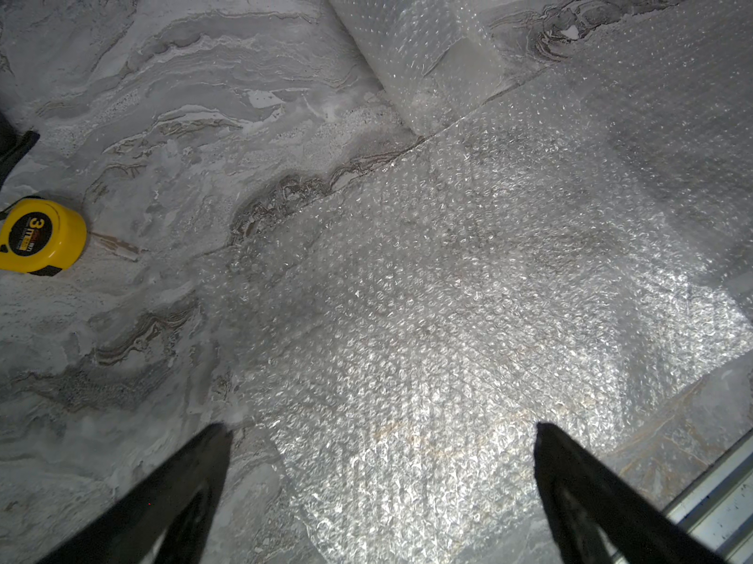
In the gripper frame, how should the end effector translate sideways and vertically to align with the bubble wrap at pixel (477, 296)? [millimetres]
right by 84; down by 63
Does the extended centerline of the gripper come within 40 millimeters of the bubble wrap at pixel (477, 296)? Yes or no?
no
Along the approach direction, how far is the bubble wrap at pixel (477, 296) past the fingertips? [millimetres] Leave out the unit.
184
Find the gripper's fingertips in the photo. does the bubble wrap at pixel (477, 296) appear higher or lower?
higher
